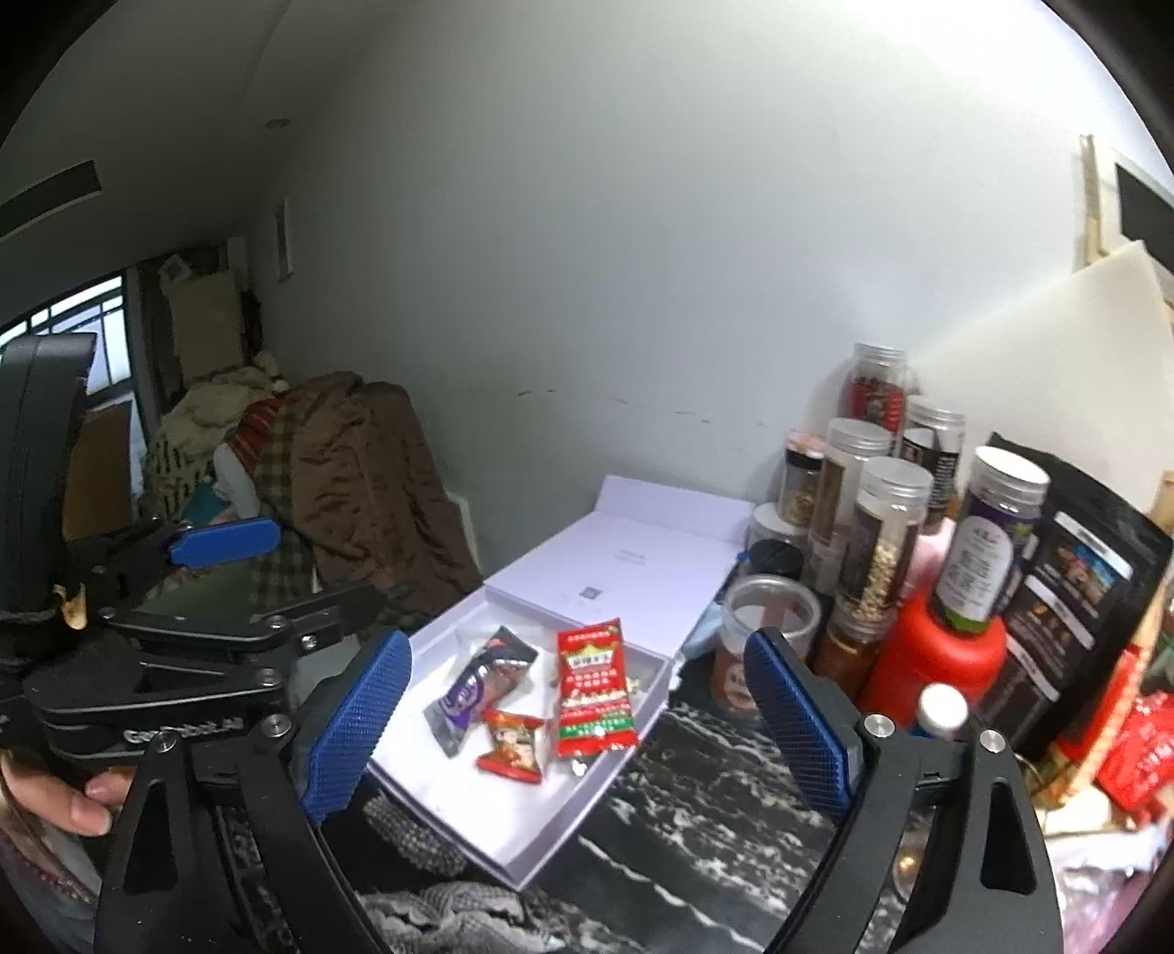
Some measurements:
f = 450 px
the red snack packet at column 596, row 720 real width - 52 mm.
direct distance the red snack packet at column 596, row 720–the white box at column 654, row 551 - 253 mm.
farther object (the white box at column 654, row 551 | the red snack packet at column 596, row 720) - The white box.
